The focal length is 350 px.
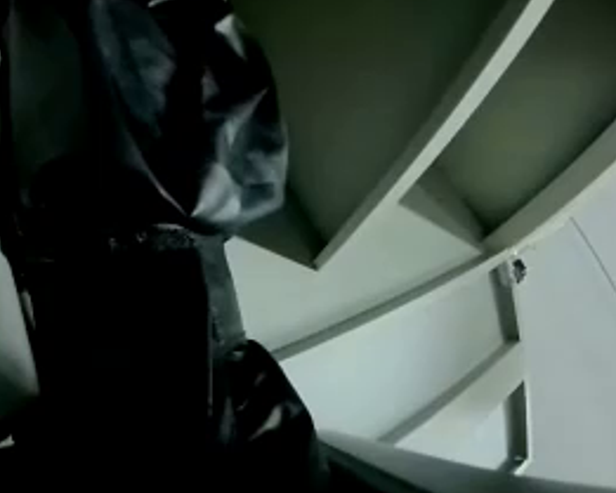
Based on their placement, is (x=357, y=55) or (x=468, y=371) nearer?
(x=357, y=55)

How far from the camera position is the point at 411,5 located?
177 mm

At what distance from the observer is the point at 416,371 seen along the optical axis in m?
0.304

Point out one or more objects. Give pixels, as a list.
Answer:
- umbrella (121, 178)

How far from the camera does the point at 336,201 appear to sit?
10.15 inches

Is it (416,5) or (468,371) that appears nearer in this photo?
(416,5)

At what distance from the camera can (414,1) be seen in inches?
6.86

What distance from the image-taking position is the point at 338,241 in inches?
10.36

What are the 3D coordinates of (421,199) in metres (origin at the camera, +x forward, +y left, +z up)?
(0.386, -0.118, 0.048)

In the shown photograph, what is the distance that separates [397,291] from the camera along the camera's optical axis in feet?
1.021

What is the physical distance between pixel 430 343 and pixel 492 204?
0.560ft

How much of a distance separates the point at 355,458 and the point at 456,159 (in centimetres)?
38.7

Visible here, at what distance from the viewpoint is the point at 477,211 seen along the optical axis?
409mm

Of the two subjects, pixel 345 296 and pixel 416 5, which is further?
pixel 345 296

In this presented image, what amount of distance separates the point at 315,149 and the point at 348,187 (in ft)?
0.136

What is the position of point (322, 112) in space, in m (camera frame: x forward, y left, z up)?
(0.251, -0.013, 0.093)

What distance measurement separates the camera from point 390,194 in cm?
22.3

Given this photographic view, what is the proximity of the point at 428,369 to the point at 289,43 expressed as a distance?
287 millimetres
